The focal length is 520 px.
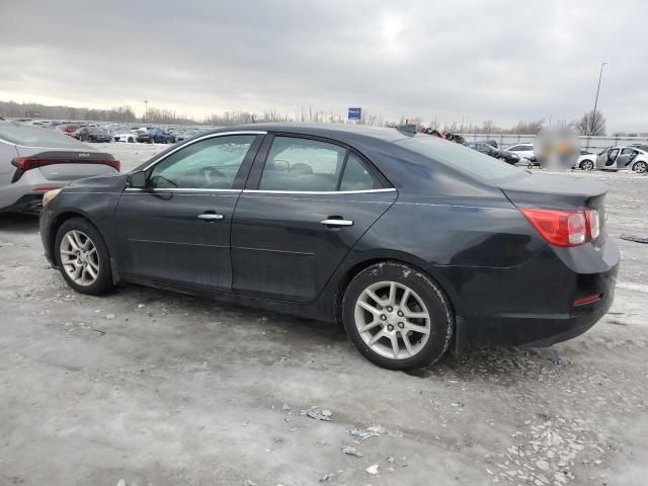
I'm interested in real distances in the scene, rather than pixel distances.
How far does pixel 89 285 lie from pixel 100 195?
815 mm

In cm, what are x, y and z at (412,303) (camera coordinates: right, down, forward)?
(56, 38, 333)

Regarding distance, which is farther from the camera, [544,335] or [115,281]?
[115,281]

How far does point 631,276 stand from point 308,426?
15.1ft

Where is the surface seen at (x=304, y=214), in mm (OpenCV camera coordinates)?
(-132, -193, 3492)

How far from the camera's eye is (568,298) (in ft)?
9.66

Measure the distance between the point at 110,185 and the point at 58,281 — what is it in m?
1.33

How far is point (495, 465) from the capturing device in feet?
8.19

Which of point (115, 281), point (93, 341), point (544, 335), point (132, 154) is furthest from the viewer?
point (132, 154)

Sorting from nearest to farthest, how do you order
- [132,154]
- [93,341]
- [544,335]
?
[544,335]
[93,341]
[132,154]

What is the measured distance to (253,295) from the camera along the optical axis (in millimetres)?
3793

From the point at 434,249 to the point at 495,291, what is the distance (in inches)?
16.5

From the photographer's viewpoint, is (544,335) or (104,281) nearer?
(544,335)

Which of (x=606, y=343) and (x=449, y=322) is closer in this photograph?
(x=449, y=322)

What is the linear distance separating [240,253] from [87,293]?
1828mm

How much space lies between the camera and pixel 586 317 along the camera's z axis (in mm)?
3037

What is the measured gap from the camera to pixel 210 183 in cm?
399

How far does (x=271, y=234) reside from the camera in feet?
11.8

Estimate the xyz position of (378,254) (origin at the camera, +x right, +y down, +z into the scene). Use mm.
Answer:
(337, 72, 3248)

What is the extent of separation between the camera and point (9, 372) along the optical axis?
3.27 metres

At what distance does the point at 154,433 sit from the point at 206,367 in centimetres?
78

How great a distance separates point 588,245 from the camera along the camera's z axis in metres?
3.04

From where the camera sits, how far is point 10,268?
5551mm
